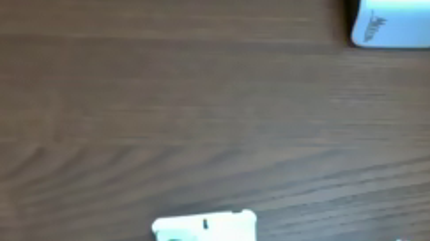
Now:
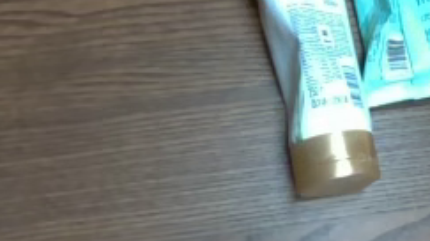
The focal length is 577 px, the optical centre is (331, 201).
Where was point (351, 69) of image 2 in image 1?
out of view
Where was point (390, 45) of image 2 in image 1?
out of view
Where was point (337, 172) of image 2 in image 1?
out of view
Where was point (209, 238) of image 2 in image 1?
out of view
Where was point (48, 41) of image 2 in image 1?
out of view
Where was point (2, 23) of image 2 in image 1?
out of view
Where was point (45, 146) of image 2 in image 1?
out of view
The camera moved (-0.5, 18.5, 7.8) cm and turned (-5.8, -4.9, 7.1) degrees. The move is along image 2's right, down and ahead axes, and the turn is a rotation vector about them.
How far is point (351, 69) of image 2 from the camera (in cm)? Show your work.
Match in image 1: out of view, so can't triangulate
Depth ≈ 32.1 cm
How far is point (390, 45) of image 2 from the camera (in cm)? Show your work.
Match in image 1: out of view, so can't triangulate
Depth ≈ 34.3 cm
